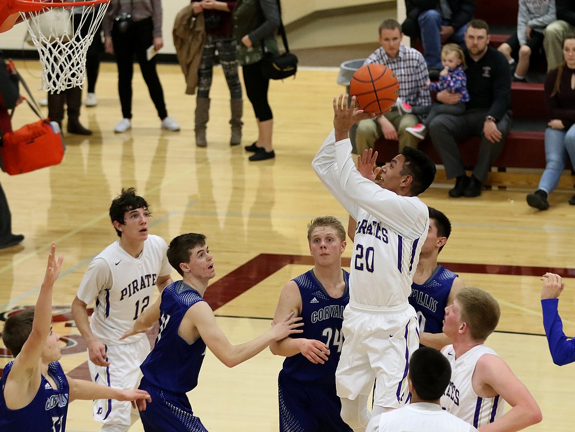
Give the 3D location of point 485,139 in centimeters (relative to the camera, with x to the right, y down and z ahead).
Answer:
(206, -80, 1924)

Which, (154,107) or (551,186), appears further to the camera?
(154,107)

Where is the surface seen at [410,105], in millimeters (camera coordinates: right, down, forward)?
(1324, -1188, 19911)

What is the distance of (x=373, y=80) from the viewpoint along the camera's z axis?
11142 mm

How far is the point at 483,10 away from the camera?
23446mm

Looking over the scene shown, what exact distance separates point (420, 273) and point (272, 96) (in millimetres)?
21209

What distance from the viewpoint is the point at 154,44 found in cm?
2397

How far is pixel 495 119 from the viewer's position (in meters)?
19.1

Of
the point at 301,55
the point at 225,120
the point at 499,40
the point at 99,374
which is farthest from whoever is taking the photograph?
the point at 301,55

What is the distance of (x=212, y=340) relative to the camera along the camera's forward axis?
26.4 feet

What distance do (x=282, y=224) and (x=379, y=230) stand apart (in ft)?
31.5

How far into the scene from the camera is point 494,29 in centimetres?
2367

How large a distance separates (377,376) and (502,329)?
194 inches

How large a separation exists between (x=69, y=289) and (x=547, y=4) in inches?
322

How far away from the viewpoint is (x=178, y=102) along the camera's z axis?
29.8 metres

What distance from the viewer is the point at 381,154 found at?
67.4 feet

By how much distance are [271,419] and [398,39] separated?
9.41m

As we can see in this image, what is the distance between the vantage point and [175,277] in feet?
49.5

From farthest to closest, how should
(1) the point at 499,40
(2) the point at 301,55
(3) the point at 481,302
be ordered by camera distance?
(2) the point at 301,55, (1) the point at 499,40, (3) the point at 481,302

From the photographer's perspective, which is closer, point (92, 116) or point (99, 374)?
point (99, 374)

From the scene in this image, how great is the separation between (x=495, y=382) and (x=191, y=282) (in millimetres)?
1947

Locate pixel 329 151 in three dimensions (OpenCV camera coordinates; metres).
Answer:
(0.20, -0.30, 8.74)

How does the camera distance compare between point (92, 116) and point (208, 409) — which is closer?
point (208, 409)
